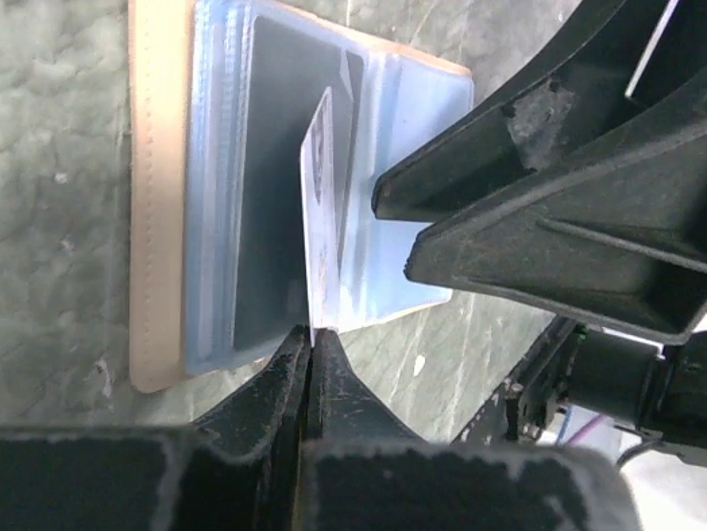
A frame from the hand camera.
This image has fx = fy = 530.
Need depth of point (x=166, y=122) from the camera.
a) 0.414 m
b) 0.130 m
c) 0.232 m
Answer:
b) 0.130 m
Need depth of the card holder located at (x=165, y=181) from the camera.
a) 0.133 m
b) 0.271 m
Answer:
a) 0.133 m
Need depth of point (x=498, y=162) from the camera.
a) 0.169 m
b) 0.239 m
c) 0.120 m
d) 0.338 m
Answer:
a) 0.169 m
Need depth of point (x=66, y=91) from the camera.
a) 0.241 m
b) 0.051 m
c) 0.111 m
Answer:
c) 0.111 m
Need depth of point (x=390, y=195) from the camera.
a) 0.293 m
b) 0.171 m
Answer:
b) 0.171 m
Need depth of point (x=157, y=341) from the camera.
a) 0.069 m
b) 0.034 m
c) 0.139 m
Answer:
c) 0.139 m
